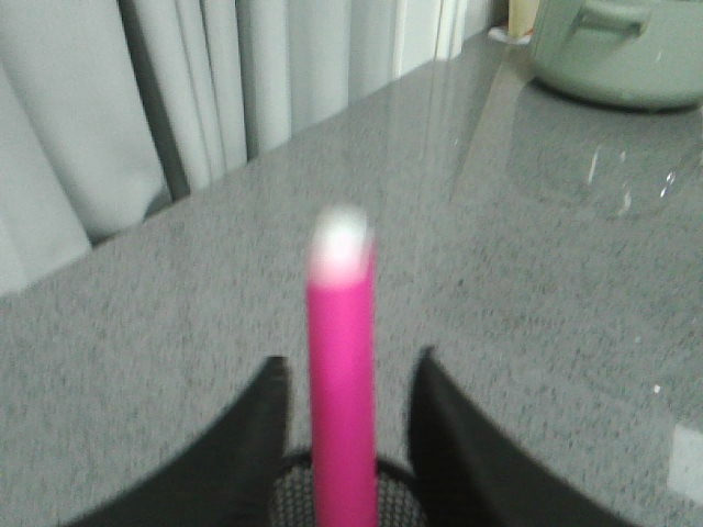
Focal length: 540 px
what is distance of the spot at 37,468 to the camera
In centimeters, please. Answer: The spot at 37,468 sits about 27.1 centimeters away.
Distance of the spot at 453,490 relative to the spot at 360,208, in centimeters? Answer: Approximately 41.4 centimeters.
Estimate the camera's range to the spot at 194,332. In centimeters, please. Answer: It's roughly 35.1 centimeters from the lens.
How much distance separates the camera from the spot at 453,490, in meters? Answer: About 0.077 meters.
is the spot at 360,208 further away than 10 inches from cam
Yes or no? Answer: Yes.
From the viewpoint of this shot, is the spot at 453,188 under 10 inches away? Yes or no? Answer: No.
